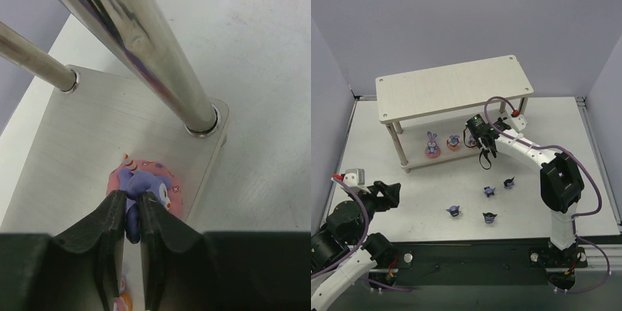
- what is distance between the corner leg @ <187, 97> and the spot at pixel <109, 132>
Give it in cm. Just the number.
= 11.7
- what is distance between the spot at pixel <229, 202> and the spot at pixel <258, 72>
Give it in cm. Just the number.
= 13.7
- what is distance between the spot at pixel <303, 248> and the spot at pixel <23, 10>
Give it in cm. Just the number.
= 43.5
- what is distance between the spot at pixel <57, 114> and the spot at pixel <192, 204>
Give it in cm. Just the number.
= 18.0
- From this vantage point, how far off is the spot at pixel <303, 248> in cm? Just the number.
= 3.3
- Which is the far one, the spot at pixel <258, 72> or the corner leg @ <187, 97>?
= spot at pixel <258, 72>
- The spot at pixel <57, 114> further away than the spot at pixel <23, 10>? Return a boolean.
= false
